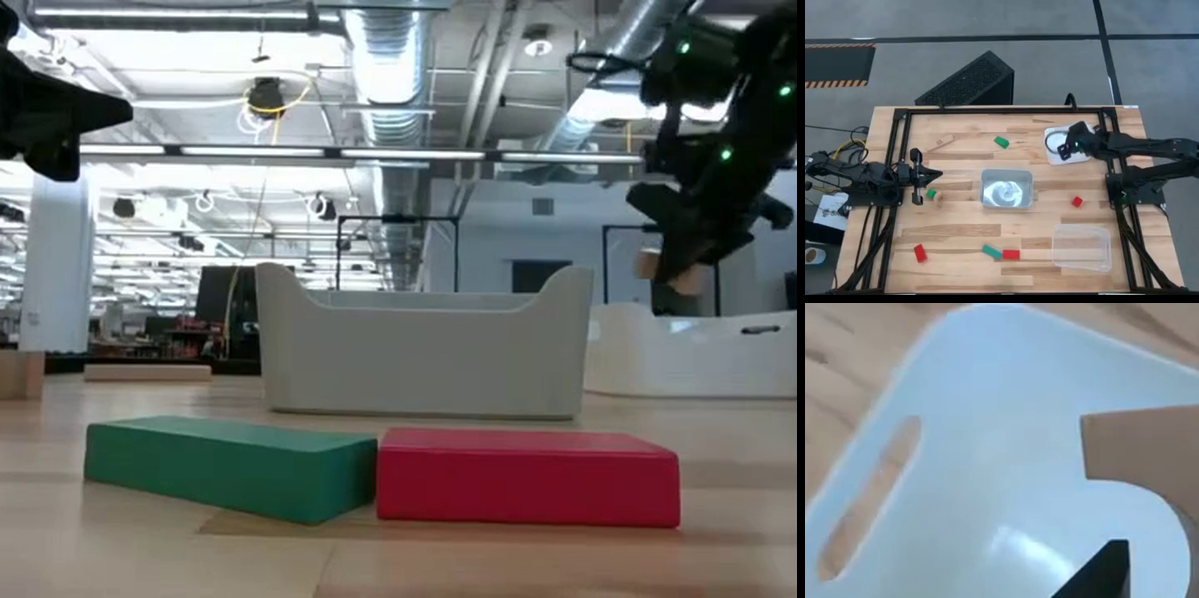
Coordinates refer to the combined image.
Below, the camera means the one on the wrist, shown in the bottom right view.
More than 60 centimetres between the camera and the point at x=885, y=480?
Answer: no
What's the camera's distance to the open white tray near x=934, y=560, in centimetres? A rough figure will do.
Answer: 22 centimetres
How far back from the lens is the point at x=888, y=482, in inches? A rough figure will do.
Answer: 9 inches
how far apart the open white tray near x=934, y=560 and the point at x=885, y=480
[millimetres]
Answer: 44 millimetres
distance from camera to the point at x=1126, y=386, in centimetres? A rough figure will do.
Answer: 17 centimetres
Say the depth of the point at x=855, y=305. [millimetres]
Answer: 279 millimetres
